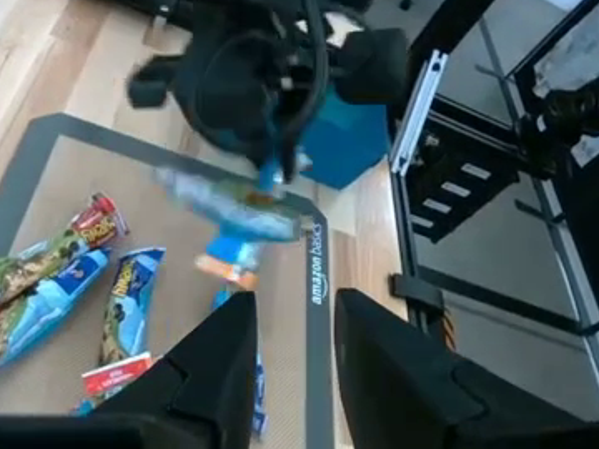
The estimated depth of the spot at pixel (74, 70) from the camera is 51.4 centimeters.
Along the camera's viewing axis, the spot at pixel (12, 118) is 44.7 centimeters out.
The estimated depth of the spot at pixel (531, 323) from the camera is 204.1 centimeters.
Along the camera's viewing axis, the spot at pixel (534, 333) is 201.9 centimeters out.
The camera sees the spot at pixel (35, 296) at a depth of 33.8 centimeters.
